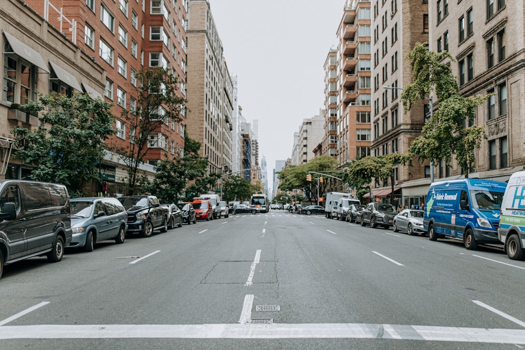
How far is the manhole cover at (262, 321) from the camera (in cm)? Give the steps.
Edge pixels: (249, 321), (273, 321)
Actual size ≈ 31.7 cm
Apparent size = 273 - 249 = 24 px
Focal length ≈ 420 px
Distance from the camera = focal length × actual size / apparent size = 420 × 31.7 / 24 = 554.8 cm
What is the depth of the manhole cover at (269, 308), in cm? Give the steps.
Edge pixels: (255, 308), (280, 308)
Actual size ≈ 37.4 cm
Apparent size = 280 - 255 = 25 px
Distance from the camera = focal length × actual size / apparent size = 420 × 37.4 / 25 = 628.3 cm
